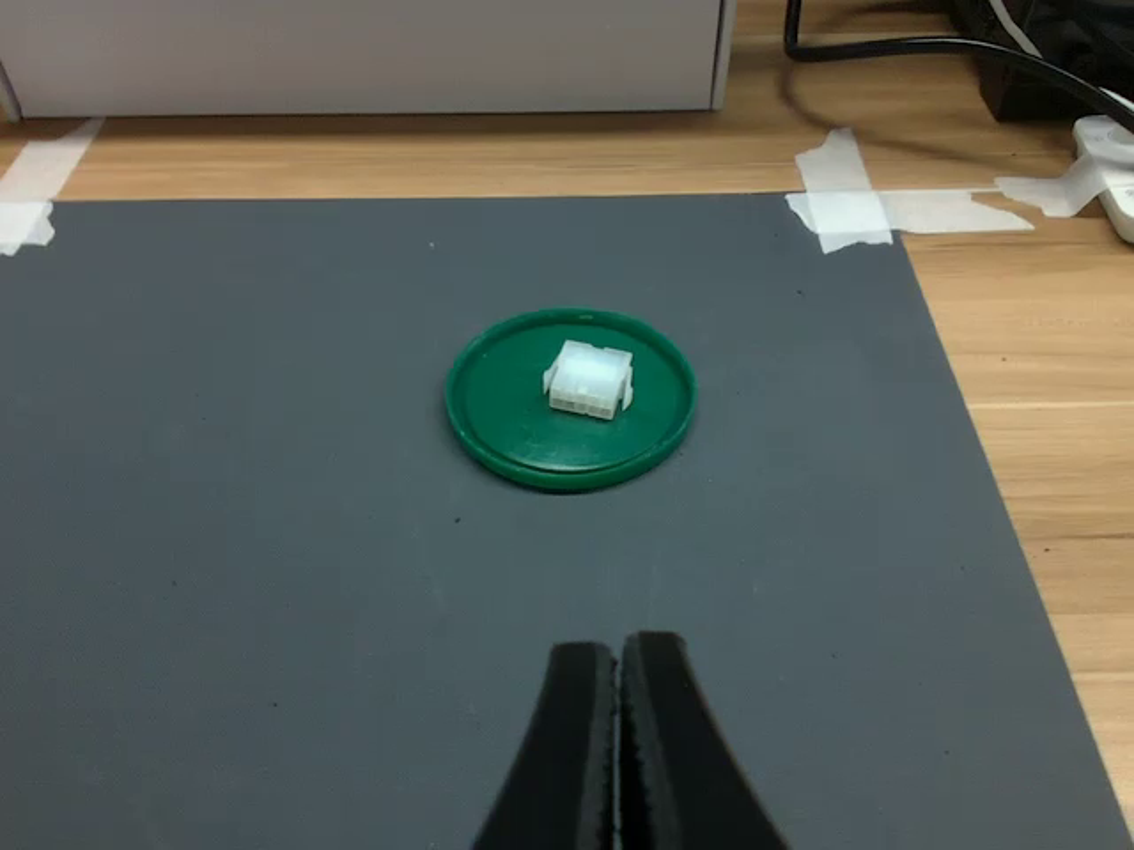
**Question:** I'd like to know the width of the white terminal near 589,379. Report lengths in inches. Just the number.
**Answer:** 1.2

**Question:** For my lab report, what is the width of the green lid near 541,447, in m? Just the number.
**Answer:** 0.087

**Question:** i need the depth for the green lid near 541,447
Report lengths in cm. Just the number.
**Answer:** 36.4

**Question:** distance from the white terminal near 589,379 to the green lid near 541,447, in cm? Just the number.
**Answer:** 3.0

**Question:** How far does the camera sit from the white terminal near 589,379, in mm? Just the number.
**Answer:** 374

